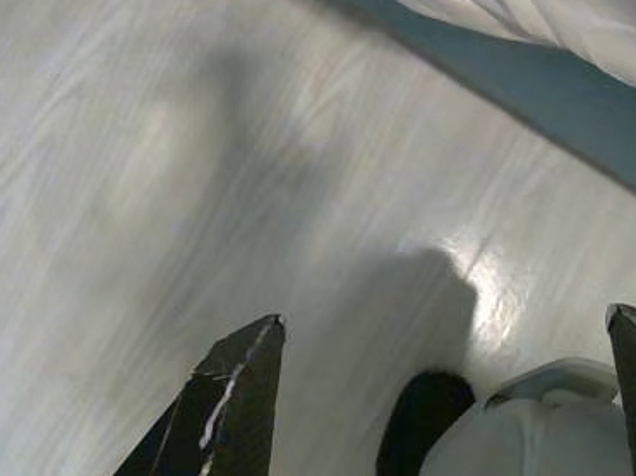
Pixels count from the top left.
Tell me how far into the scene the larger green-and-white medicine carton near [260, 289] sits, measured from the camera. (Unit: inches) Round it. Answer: not in this picture
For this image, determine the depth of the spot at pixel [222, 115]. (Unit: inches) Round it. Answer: 23 inches
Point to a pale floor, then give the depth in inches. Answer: [50, 154], 24 inches
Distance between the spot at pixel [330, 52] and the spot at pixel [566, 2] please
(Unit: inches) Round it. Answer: 13 inches
